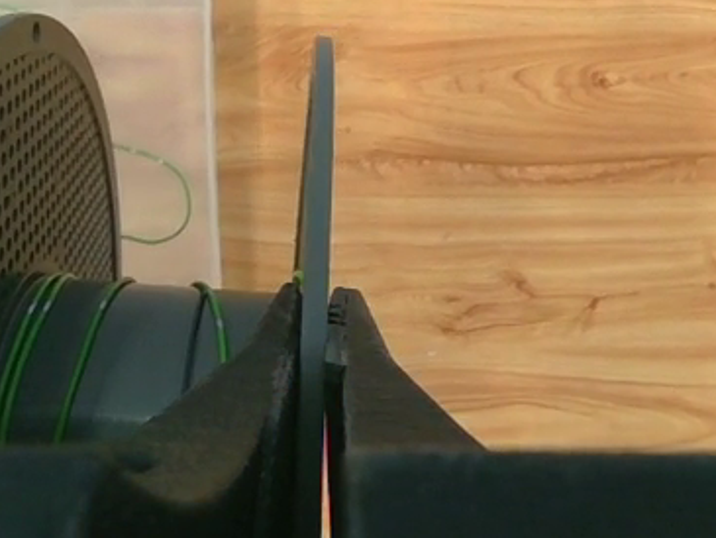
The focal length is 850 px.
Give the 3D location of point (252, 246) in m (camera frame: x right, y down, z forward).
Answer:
(-0.052, -0.012, 0.414)

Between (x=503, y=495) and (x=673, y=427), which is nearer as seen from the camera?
(x=503, y=495)

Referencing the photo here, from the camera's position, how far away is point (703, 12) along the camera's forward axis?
1.558ft

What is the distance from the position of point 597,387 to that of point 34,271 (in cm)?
31.9

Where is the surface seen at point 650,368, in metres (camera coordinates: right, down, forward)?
(0.148, 0.050, 0.433)

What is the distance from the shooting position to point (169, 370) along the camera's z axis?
0.173m

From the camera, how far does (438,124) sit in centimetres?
44.0

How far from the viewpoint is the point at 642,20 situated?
468 millimetres

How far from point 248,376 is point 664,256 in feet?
1.262

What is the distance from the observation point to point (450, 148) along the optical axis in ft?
1.438

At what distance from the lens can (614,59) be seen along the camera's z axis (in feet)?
1.513

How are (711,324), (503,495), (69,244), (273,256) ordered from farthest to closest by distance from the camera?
1. (711,324)
2. (273,256)
3. (69,244)
4. (503,495)

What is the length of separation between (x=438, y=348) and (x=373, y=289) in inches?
1.68

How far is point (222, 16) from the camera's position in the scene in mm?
433

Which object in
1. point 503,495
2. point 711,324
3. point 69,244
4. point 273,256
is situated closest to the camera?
point 503,495

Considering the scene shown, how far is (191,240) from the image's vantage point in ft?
1.342

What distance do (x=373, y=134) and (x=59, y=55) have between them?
26.4 cm

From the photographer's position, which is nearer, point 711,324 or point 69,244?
point 69,244

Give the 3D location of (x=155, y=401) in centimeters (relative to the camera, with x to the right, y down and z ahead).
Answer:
(-4.0, 2.6, 16.9)

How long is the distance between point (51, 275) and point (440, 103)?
0.298 metres

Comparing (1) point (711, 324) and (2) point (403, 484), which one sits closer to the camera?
(2) point (403, 484)

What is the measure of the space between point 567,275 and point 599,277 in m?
0.017

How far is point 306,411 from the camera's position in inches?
4.00
